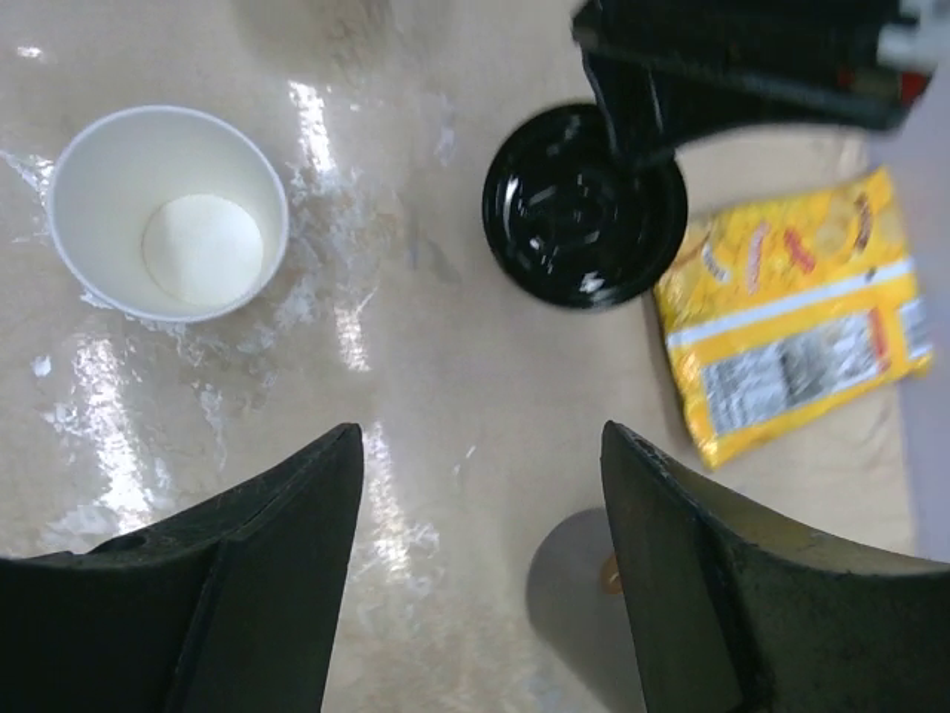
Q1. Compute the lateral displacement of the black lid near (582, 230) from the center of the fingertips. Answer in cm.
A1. right 4.5 centimetres

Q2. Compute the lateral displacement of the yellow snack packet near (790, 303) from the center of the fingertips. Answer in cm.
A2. right 21.8 centimetres

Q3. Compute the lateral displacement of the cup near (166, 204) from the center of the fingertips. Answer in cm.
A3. left 17.2 centimetres

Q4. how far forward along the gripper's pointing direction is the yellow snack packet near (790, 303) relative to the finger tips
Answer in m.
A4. 0.217 metres

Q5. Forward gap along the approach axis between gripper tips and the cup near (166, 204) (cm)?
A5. 18.6 centimetres

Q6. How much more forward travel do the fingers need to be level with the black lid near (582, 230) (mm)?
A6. 135 millimetres

